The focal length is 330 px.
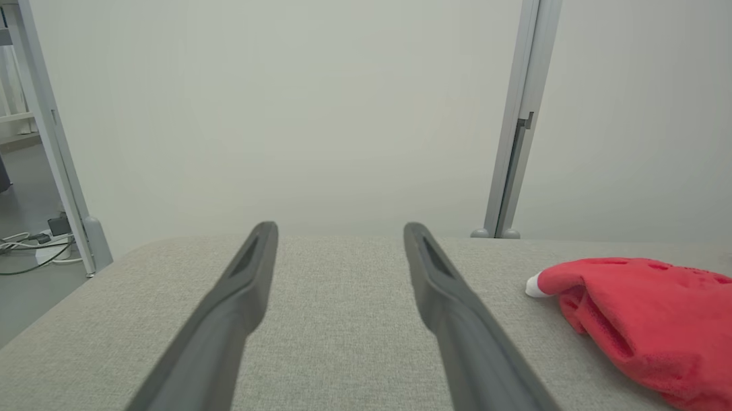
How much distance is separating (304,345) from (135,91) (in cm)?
70.8

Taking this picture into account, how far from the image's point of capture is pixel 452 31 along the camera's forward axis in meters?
0.623

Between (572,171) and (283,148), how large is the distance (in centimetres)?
62.8

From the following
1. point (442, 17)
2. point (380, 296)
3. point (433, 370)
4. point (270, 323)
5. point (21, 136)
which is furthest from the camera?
point (21, 136)

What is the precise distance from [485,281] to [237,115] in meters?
0.595

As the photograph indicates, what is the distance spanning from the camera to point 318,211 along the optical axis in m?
0.779

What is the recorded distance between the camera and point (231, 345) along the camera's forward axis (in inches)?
2.64

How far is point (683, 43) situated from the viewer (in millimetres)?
614

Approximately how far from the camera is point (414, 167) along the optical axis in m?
0.727

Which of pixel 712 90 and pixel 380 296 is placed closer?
pixel 380 296

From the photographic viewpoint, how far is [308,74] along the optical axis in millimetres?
660

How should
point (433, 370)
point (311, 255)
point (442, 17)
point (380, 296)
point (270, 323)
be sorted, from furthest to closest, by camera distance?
point (442, 17) → point (311, 255) → point (380, 296) → point (270, 323) → point (433, 370)

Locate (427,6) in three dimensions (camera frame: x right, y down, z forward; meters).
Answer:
(0.112, -0.366, 0.607)

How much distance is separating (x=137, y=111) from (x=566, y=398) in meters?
0.871

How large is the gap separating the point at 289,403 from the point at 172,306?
0.580ft

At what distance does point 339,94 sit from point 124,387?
1.926 ft

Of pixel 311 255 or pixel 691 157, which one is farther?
pixel 691 157

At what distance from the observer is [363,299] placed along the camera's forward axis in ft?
1.091

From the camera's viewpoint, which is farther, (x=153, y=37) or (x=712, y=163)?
(x=712, y=163)

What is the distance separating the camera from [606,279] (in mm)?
264

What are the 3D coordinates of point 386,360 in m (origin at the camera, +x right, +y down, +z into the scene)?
(0.016, 0.124, 0.260)

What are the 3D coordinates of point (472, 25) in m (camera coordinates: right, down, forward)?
(0.197, -0.335, 0.618)

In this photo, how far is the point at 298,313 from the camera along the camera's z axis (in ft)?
1.017
